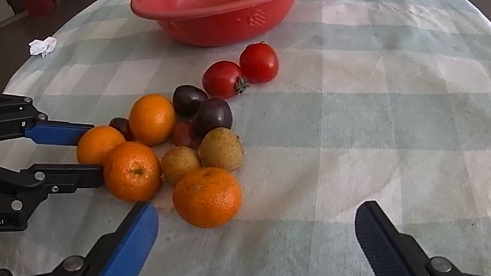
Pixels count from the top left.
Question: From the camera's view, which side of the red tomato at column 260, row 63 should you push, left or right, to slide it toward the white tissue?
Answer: right

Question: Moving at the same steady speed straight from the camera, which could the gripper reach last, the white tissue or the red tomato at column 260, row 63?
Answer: the white tissue

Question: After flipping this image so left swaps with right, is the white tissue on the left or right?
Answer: right

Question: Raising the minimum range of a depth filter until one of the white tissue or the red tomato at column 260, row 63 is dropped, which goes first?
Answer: the red tomato

